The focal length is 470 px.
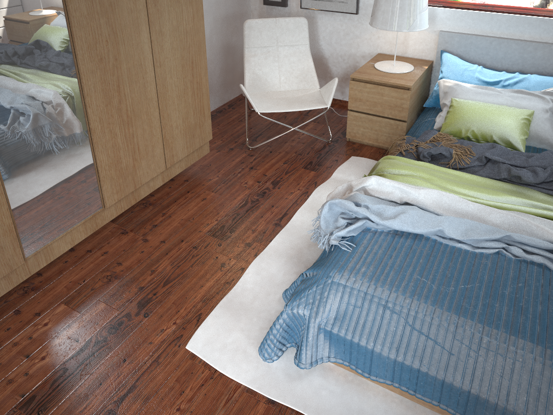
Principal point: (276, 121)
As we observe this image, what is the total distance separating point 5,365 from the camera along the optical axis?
5.92 feet

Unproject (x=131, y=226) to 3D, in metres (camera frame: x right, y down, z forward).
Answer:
(-0.79, 0.57, 2.58)

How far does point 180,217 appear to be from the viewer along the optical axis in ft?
8.69

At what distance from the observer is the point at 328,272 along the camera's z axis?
6.05 ft

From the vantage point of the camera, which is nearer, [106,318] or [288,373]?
[288,373]

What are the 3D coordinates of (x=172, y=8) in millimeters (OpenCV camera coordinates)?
(-543, -593, 2462)

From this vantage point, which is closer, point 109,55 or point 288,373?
point 288,373

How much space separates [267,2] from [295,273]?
2538 millimetres

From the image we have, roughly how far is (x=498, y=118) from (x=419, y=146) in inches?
19.8

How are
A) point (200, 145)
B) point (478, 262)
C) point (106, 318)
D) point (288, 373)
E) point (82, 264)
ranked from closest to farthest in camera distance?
point (288, 373), point (478, 262), point (106, 318), point (82, 264), point (200, 145)

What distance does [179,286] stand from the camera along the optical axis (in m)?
2.17

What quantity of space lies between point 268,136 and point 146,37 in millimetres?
1451

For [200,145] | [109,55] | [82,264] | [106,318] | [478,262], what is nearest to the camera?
[478,262]

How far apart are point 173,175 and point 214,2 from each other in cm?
156

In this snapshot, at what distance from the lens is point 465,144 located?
2622mm

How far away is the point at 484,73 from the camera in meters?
3.17

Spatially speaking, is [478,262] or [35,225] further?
[35,225]

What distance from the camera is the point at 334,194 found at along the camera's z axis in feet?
7.68

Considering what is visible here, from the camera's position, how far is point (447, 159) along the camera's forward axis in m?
2.51

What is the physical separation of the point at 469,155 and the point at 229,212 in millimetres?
1351

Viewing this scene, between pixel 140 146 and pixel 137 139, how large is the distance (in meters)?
0.05

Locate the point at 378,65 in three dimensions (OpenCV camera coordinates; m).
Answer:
(0.74, -0.41, 3.42)

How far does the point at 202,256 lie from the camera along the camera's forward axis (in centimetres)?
235
